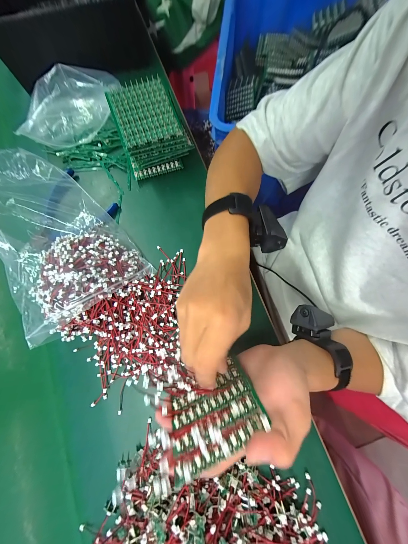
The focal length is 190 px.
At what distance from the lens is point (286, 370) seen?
17.8cm

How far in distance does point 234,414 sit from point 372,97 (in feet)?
1.05

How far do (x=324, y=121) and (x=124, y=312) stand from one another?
331mm

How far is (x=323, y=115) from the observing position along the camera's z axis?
0.690 feet

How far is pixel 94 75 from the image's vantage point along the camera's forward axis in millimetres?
311

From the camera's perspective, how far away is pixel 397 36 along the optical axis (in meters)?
0.16

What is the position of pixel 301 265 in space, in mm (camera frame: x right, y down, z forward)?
(198, -13, 388)

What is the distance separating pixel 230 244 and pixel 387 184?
17.3 centimetres

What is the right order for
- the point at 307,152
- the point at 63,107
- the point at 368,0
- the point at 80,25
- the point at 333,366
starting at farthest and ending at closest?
1. the point at 368,0
2. the point at 80,25
3. the point at 63,107
4. the point at 307,152
5. the point at 333,366

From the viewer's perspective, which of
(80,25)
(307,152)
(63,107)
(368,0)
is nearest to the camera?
(307,152)

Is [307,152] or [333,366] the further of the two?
[307,152]

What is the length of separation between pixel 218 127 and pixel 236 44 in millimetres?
401

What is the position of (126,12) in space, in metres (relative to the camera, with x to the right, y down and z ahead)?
(-0.147, -0.493, 0.361)

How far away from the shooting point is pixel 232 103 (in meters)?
0.56

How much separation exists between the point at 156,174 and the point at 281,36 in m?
0.80

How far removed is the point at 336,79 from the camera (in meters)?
0.19

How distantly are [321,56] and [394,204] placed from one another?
674 mm

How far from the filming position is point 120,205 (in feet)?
1.02

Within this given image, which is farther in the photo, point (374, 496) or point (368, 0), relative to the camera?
point (368, 0)

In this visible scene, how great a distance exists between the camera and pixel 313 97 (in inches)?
8.27

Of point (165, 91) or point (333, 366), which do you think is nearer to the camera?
point (333, 366)

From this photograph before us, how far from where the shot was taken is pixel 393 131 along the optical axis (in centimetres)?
19.3

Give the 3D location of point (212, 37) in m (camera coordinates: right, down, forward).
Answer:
(0.037, -1.047, 0.848)
